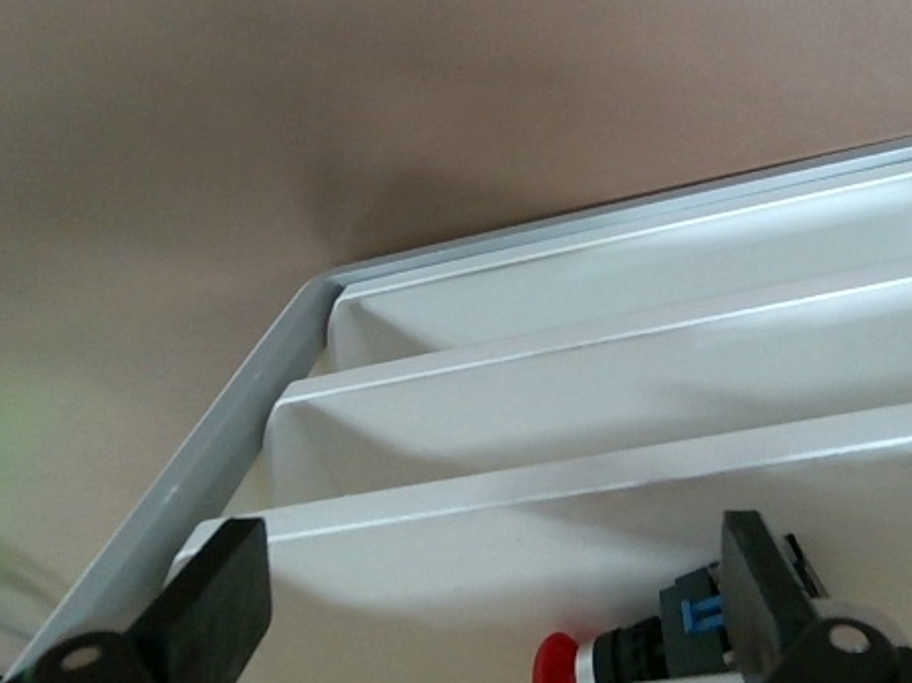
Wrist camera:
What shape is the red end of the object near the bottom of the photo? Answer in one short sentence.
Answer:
It is rounded, like a button or a mushroom cap.
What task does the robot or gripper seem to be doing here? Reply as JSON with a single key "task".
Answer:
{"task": "picking up or placing an item with a red end in a white drawer or tray"}
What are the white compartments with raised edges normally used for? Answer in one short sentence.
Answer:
They are normally used for holding and storing things.
Estimate the distance between the camera and the open drawer at pixel <502, 603>. Give it in cm.
Answer:
Approximately 20.6 cm.
